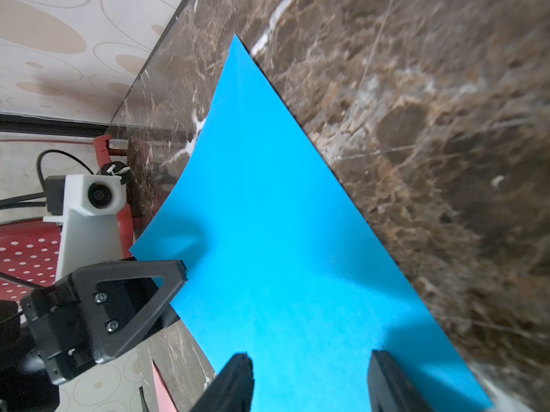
<question>to reach the blue paper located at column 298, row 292 the gripper should move how much each direction in its frame</question>
<answer>left 0.3 inches, up 0.1 inches, forward 1.4 inches</answer>
